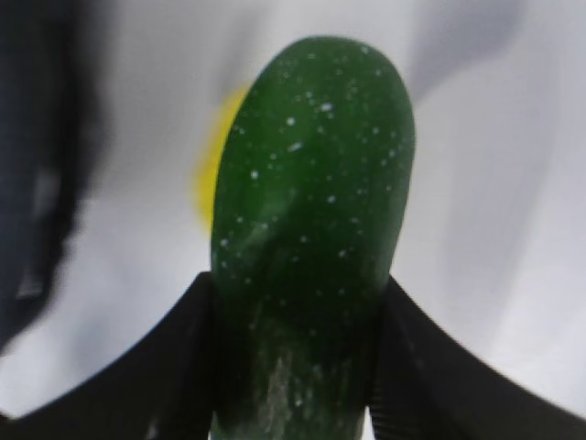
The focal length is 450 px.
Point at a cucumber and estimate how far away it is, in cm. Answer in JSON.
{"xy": [314, 174], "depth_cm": 8.1}
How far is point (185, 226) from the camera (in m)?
0.22
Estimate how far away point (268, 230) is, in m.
0.08
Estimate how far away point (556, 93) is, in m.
0.15
